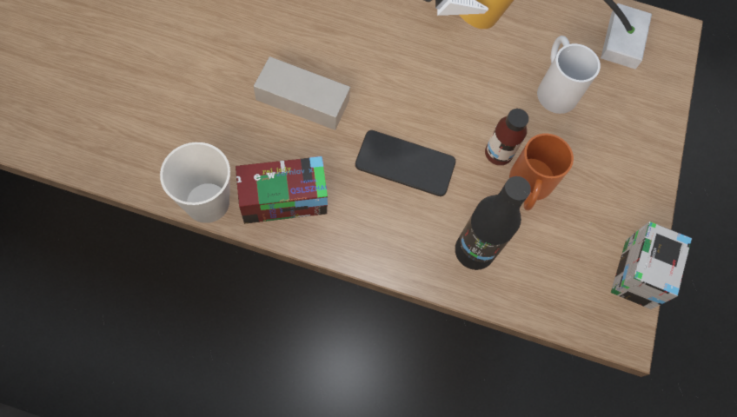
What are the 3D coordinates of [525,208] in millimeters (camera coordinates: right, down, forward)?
(226, -1, 977)

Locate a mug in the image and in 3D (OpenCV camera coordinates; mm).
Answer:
(546,162), at (273, -70, 1042)

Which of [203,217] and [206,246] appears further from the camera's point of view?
[206,246]

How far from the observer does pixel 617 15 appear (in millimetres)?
1083

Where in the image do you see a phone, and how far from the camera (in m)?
(405, 162), 1.026 m

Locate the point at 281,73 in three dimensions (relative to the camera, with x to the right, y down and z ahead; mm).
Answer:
(-133, -206, 1030)

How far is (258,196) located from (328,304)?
70.4 cm

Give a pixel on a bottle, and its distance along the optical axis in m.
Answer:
(507,137), 0.968 m

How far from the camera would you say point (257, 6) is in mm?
1122

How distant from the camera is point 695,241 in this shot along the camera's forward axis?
1.703 metres

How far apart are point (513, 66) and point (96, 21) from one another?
2.229 feet

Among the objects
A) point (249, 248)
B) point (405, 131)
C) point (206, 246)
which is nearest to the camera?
point (249, 248)

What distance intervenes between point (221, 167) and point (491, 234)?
1.247 ft

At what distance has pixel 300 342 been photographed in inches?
60.84

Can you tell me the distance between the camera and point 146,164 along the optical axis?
1005mm

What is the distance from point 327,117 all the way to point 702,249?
1151mm

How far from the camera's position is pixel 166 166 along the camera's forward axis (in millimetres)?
900

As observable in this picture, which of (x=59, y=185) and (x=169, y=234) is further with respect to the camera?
(x=169, y=234)

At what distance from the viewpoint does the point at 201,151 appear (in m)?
0.923

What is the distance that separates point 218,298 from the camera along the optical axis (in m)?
1.570
